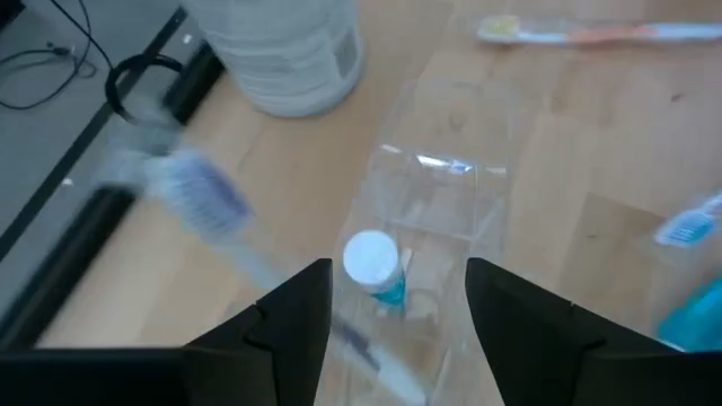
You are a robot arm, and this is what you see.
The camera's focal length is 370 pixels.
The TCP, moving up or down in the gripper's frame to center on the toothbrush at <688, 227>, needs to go 3 centimeters down.
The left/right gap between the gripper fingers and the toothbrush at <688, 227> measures 18 centimeters to the right.
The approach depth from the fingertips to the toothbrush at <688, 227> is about 10 centimeters.
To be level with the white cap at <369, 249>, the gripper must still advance 4 centimeters.
